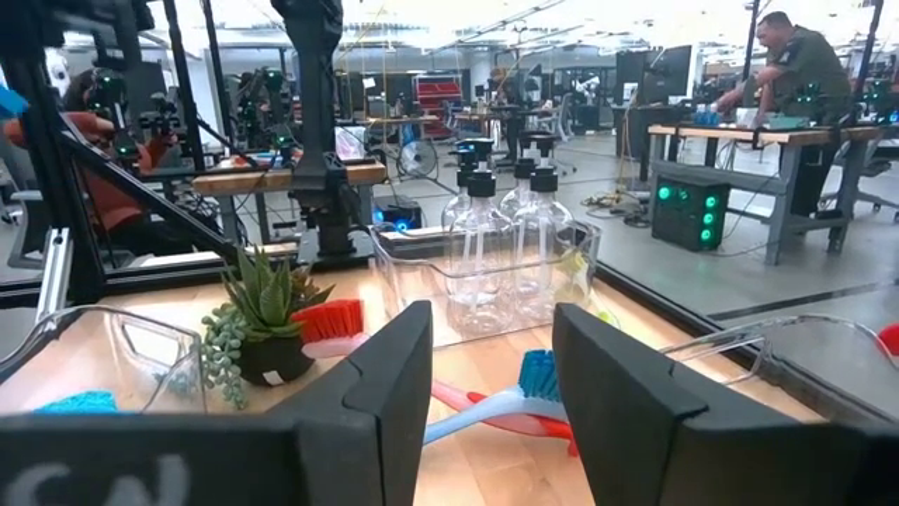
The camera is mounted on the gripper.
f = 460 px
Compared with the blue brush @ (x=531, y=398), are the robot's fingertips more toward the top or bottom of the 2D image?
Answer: Top
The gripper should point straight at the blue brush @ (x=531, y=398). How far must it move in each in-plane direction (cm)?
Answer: 5.1 centimetres right, 16.3 centimetres down
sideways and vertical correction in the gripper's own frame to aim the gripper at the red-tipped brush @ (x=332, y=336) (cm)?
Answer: 11.0 centimetres left, 15.1 centimetres down
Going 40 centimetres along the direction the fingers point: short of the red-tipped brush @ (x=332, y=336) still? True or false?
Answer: False
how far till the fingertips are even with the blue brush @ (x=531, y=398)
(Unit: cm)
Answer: 18.1 centimetres
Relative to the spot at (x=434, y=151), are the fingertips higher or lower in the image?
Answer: Lower
